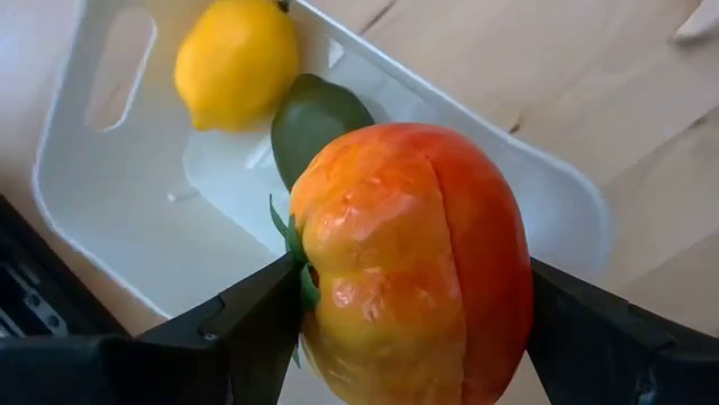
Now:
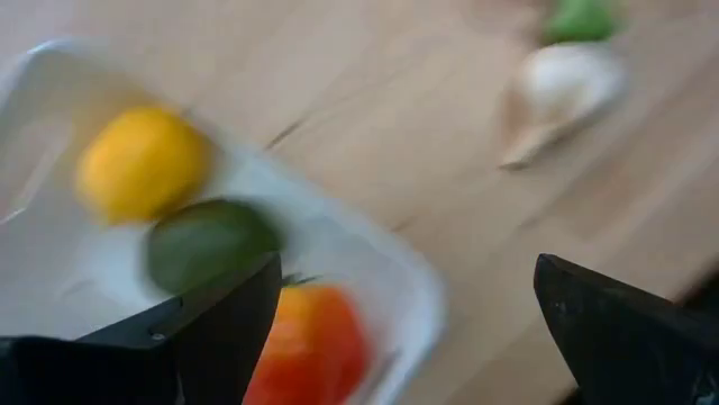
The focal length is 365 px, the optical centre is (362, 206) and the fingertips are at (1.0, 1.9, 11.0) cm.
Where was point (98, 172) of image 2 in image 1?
[195, 66]
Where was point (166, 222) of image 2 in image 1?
[279, 114]
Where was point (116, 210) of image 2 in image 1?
[218, 110]
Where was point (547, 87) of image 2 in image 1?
out of view
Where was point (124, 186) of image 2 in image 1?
[222, 80]
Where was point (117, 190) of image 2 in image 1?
[216, 86]
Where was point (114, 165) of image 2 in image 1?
[211, 56]
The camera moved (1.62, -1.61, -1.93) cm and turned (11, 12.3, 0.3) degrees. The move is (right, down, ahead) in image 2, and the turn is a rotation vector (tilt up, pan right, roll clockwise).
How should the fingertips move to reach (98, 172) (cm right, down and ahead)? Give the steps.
In image 1: (195, 66)
Lens distortion: small
With the camera's turn undone = (195, 66) rotated by (-11, -12.3, -0.3) degrees = (101, 130)
Shift in y = 130 - 172 = -42 px
Pixels from centre = 130 - 206 = -76 px
Depth = (focal length × move down - pixels from centre × move ahead) / shift = (365 × (-1.61) - (-76) × (-1.93)) / (-42) = (-587.65 - 146.68) / (-42) = -734.33 / (-42) = 17.5 cm
Right of the camera ≈ -12.9 cm
Down from the camera ≈ -1.6 cm
From the fingertips = (right, down, depth) - fingertips = (-12.9, -1.6, 17.5) - (1.0, 1.9, 11.0) = (-13.9, -3.5, 6.5) cm
Between the fingers? no
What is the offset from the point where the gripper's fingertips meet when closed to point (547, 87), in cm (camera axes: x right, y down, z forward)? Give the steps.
In image 1: out of view, so can't triangulate
Estimated depth ≈ 18.4 cm
Right of the camera = (x - centre x) × depth / focal length = (547 - 362) × 18.4 / 365 = 9.3 cm
Down from the camera = (y - centre y) × depth / focal length = (87 - 206) × 18.4 / 365 = -6.0 cm
From the fingertips = (right, down, depth) - fingertips = (9.3, -6.0, 18.4) - (1.0, 1.9, 11.0) = (8.3, -7.9, 7.4) cm
Between the fingers? no
